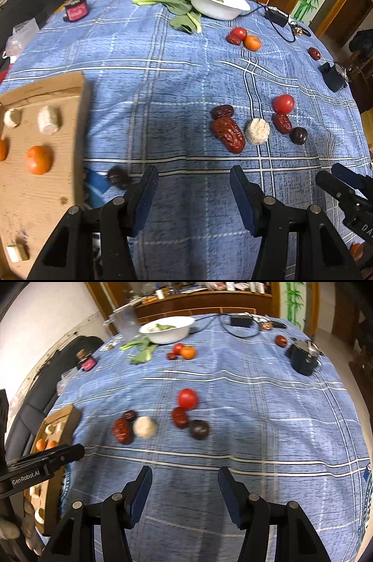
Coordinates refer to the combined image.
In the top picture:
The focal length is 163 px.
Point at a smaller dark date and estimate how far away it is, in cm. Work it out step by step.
Location: (222, 111)
Endpoints: (211, 113), (234, 110)
Apparent size = √((234 − 211)² + (113 − 110)²) = 23 px
Actual size ≈ 2.8 cm
Distance = focal length × actual size ÷ apparent size = 163 × 2.8 ÷ 23 = 19.8 cm
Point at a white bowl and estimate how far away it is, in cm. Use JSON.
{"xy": [215, 2], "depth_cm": 24.1}
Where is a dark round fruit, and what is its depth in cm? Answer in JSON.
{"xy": [299, 136], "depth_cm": 19.4}
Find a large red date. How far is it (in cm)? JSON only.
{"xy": [228, 135], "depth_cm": 16.7}
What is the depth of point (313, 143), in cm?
20.8
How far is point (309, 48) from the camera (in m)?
0.345
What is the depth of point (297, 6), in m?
0.663
